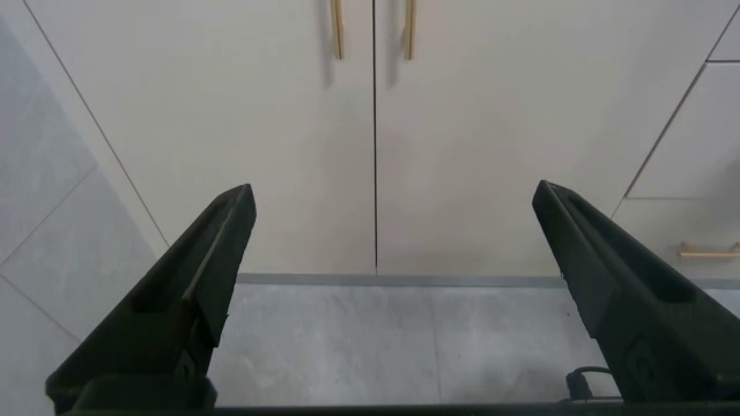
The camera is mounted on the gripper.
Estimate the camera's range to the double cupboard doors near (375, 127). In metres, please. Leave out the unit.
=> 0.534
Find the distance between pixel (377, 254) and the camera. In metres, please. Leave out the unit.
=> 0.732
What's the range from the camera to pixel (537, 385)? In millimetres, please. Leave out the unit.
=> 715
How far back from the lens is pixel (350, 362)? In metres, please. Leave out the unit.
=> 0.765
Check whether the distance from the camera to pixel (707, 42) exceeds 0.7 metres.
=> no
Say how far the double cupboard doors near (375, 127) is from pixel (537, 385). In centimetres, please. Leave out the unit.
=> 57.9
